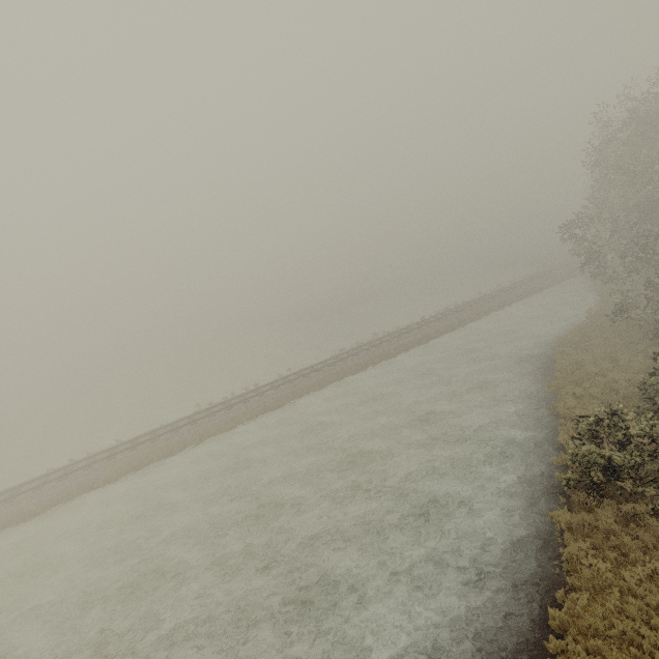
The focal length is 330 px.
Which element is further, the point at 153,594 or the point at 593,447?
the point at 153,594

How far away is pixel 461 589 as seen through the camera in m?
9.74

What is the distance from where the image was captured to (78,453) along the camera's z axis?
2971cm

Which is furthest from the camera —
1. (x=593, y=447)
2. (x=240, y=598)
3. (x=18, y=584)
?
(x=18, y=584)

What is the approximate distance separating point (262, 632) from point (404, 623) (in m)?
4.34

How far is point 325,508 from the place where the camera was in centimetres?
1455

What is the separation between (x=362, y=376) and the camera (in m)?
29.2

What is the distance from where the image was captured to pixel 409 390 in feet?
78.8

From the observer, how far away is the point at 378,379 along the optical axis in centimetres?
2748

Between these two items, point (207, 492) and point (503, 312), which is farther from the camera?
point (503, 312)

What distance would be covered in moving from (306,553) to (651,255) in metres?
24.9

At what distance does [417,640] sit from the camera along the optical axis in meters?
8.77

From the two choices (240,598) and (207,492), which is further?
(207,492)

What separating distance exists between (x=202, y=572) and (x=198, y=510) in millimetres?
4322

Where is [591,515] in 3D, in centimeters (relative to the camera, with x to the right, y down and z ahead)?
(792, 564, 1002)

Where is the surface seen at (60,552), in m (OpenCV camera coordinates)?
(-13.53, 11.27, 16.67)

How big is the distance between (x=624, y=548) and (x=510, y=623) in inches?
155

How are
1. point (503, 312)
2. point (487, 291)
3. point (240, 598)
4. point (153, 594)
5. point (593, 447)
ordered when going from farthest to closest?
point (487, 291)
point (503, 312)
point (153, 594)
point (240, 598)
point (593, 447)

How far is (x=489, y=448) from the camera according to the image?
15.5 m

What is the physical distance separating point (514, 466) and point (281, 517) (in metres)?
10.3
